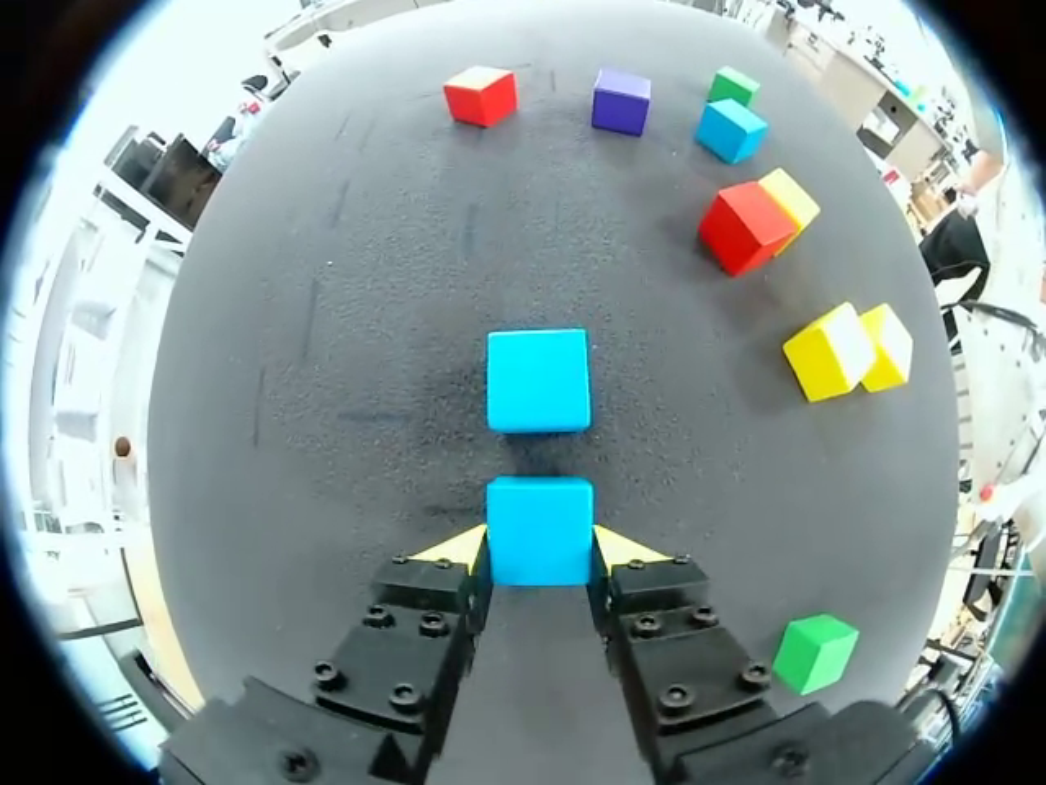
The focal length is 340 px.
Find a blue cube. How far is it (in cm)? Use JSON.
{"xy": [540, 527], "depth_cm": 10.0}
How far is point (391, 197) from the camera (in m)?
0.15
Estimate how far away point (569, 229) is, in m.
0.14
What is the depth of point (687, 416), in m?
0.13
